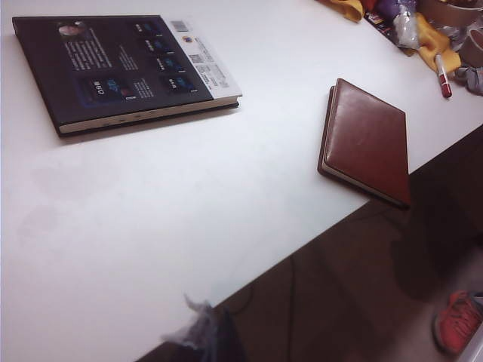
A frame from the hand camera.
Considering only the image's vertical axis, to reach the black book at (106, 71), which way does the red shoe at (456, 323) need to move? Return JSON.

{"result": "up"}

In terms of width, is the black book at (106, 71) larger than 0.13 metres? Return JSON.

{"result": true}

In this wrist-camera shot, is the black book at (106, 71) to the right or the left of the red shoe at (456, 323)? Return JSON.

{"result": "left"}

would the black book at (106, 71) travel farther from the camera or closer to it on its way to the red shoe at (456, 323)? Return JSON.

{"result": "farther"}

